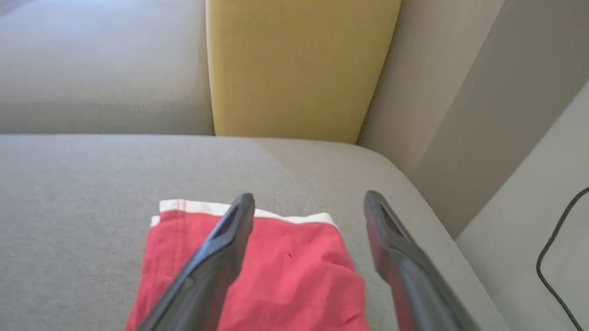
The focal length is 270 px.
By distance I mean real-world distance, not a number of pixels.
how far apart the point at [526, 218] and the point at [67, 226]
approximately 67.3 cm
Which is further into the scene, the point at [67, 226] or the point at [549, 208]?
the point at [549, 208]
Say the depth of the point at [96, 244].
approximately 22.7 cm
